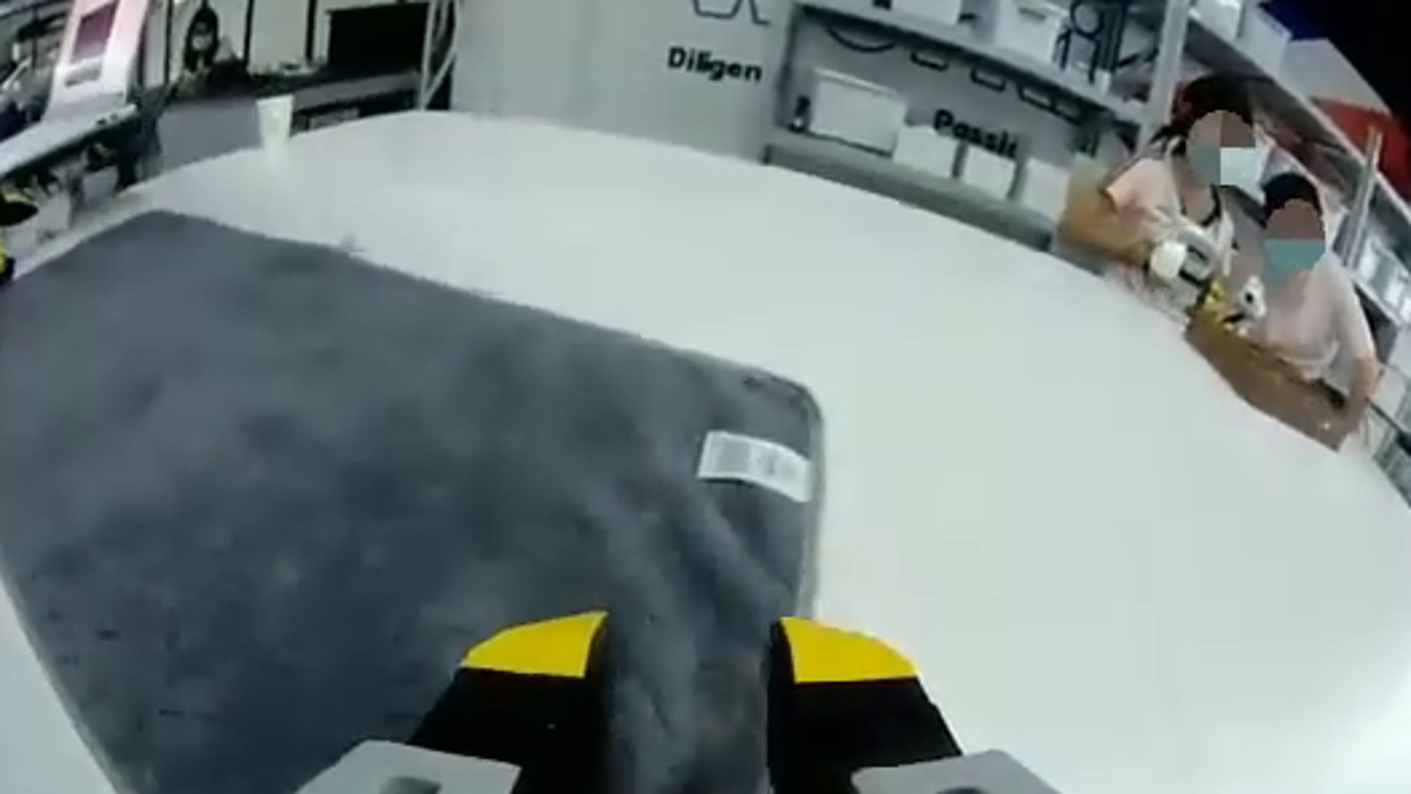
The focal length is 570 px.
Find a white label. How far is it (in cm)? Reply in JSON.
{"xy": [755, 465], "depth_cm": 25.8}
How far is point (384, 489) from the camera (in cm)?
20.8
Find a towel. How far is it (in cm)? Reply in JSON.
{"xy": [320, 473], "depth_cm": 20.7}
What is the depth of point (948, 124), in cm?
226.5
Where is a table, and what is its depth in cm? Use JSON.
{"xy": [1098, 419], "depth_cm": 37.0}
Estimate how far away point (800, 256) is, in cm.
56.0
